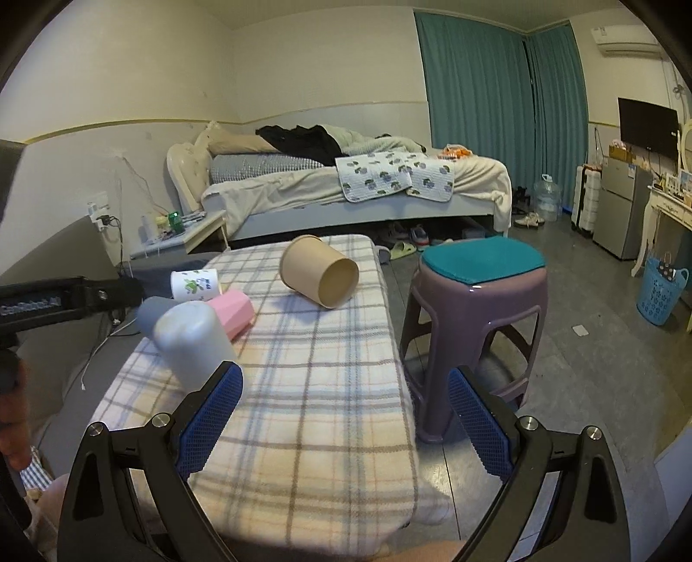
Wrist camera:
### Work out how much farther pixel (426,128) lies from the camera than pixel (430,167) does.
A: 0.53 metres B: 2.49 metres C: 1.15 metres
C: 1.15 metres

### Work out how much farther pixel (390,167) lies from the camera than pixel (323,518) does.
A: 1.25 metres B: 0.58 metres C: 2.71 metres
A: 1.25 metres

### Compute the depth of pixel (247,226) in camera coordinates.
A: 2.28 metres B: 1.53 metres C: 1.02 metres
B: 1.53 metres

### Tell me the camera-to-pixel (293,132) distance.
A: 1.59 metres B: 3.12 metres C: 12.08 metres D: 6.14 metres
A: 1.59 metres

